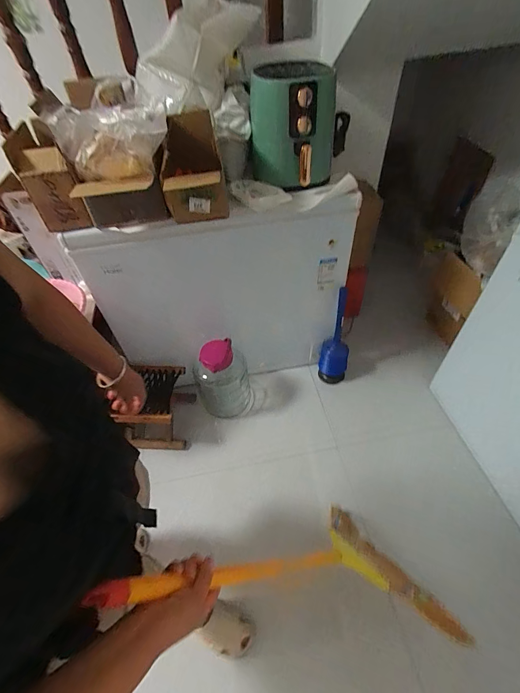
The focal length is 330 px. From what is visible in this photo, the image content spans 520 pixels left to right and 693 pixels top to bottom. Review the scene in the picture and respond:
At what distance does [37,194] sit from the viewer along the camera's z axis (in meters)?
0.895

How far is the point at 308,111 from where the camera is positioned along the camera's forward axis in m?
0.871

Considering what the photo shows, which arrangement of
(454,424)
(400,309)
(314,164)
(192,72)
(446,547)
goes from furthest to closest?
1. (400,309)
2. (454,424)
3. (446,547)
4. (314,164)
5. (192,72)

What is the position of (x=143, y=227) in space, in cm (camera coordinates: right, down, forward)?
(-33.8, -34.5, 96.5)

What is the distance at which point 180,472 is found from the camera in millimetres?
1310

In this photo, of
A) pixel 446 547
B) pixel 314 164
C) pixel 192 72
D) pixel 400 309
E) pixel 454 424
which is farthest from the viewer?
pixel 400 309

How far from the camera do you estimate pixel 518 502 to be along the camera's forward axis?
1.181 m

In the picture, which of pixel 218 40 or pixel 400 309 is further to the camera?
pixel 400 309

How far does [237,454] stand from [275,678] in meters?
0.695

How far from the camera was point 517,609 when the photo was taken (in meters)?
1.028

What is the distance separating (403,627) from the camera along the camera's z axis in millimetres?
1108

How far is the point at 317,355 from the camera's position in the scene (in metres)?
1.497

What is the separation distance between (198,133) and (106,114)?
1.105ft

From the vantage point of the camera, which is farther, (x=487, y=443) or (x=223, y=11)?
(x=487, y=443)

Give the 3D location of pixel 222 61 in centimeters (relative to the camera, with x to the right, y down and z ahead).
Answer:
(-10.9, -83.1, 97.0)

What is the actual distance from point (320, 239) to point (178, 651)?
4.702 feet

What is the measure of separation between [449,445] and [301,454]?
0.597 meters

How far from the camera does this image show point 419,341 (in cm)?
179.2

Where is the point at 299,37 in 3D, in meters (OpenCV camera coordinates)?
(0.133, -1.054, 1.137)

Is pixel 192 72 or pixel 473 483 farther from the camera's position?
pixel 473 483

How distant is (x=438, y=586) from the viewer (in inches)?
43.76

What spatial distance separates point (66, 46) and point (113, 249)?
74.9cm

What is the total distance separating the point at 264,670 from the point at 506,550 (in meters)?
0.890
